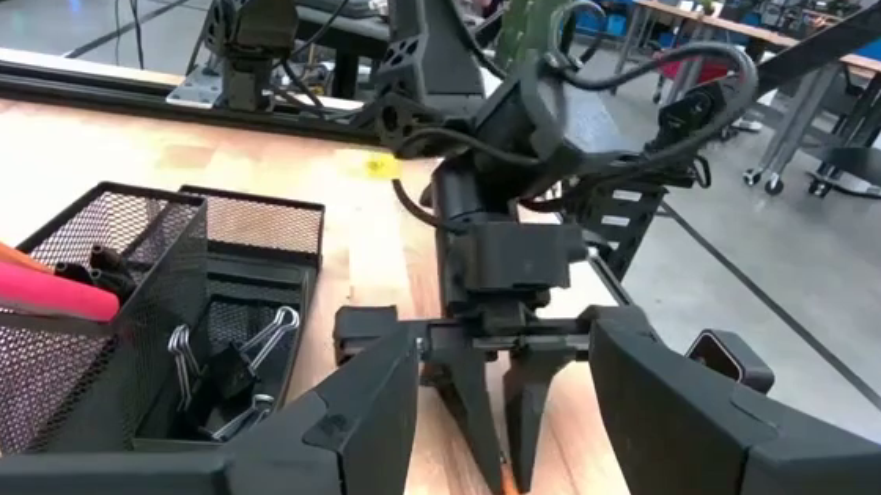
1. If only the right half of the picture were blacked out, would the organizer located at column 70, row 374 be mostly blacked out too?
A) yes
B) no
B
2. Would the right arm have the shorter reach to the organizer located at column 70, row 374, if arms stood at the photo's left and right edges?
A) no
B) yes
A
